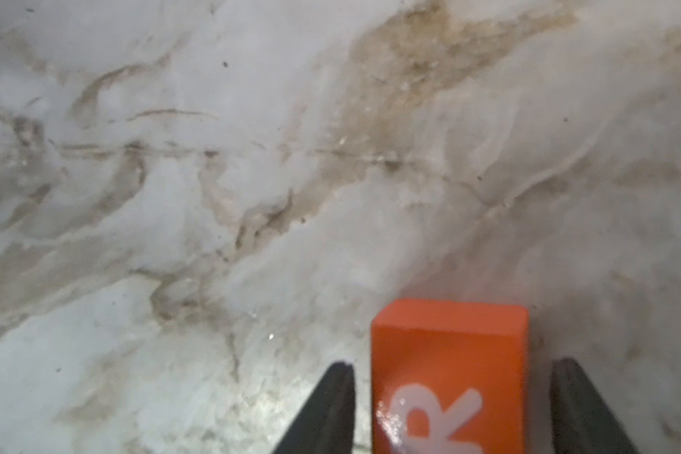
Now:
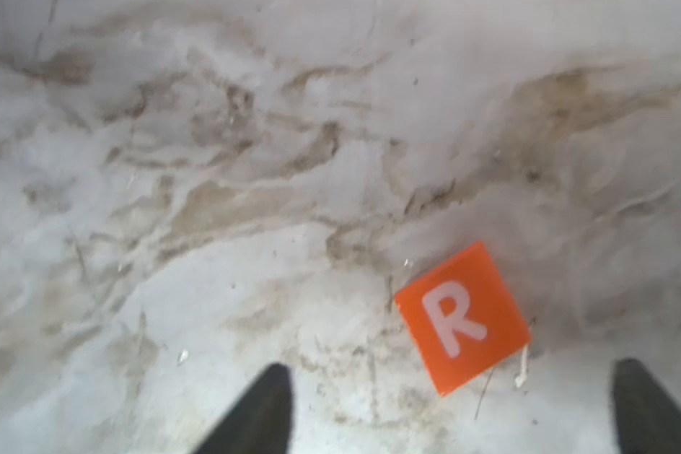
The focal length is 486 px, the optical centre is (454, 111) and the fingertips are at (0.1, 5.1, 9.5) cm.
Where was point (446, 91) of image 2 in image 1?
[263, 68]
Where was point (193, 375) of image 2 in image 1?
out of view
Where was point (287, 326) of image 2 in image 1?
[123, 413]
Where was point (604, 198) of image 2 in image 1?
[494, 179]
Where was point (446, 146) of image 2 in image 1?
[274, 146]
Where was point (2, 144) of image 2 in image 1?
out of view
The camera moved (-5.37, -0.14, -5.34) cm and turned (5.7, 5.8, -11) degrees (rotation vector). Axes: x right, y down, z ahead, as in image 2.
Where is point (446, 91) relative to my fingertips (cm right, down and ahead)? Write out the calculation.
Match in image 1: (263, 68)
Lens distortion: small
Without the rotation = (263, 68) rotated by (-5.7, -5.8, 11) degrees = (213, 74)
Disparity in x = 213 - 446 = -233 px
Pixels from centre = 213 - 454 = -241 px
Depth = (focal length × move right - pixels from centre × move ahead) / disparity = (486 × (-5.37) - (-241) × (-5.34)) / (-233) = (-2609.82 - 1286.94) / (-233) = -3896.76 / (-233) = 16.7 cm
Right of the camera = (x - centre x) × depth / focal length = (446 - 454) × 16.7 / 486 = -0.3 cm
Down from the camera = (y - centre y) × depth / focal length = (91 - 111) × 16.7 / 486 = -0.7 cm
Offset = (right, down, depth) - fingertips = (-0.3, -0.7, 16.7) - (0.1, 5.1, 9.5) = (-0.4, -5.8, 7.2) cm
Between the fingers? no
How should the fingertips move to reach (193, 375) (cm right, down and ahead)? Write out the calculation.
Match in image 1: out of view, so can't triangulate
Estimated depth ≈ 16.1 cm
Right of the camera ≈ -8.6 cm
Down from the camera ≈ 8.2 cm
Offset = (right, down, depth) - fingertips = (-8.6, 8.2, 16.1) - (0.1, 5.1, 9.5) = (-8.7, 3.1, 6.6) cm
Between the fingers? no
